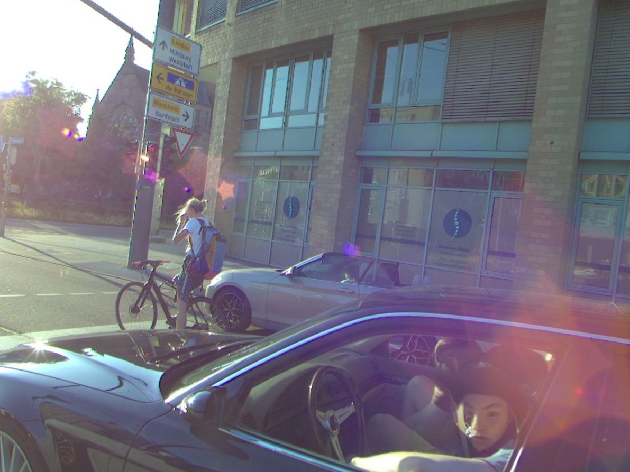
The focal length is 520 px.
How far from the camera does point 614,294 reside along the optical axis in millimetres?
11506

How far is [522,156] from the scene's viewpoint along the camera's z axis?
1226 centimetres

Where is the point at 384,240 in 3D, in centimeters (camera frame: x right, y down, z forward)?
(185, 11, 1442)

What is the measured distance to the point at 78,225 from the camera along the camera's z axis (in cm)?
3119

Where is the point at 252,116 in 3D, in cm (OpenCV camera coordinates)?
(-230, -416, 1866)

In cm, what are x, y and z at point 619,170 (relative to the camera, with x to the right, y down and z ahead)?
(629, -131, 1154)

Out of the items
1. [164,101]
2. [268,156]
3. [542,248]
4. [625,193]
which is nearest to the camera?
[542,248]

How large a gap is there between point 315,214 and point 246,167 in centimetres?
490

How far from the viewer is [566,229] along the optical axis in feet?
37.2

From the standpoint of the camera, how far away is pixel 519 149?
1256 centimetres

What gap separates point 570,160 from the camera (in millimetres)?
11278

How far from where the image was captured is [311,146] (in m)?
16.2

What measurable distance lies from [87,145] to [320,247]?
52.5 m

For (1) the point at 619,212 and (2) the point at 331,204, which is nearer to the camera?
(1) the point at 619,212

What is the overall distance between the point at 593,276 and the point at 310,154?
798 centimetres

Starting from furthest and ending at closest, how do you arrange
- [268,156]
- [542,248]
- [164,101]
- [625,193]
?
1. [268,156]
2. [625,193]
3. [164,101]
4. [542,248]

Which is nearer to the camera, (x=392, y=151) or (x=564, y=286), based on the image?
(x=564, y=286)

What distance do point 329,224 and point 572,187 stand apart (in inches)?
234

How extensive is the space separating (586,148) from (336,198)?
595 cm

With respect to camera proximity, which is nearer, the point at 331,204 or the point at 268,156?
the point at 331,204

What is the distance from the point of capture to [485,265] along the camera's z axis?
12.9 m

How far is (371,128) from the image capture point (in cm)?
1487

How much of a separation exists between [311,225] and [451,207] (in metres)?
4.46
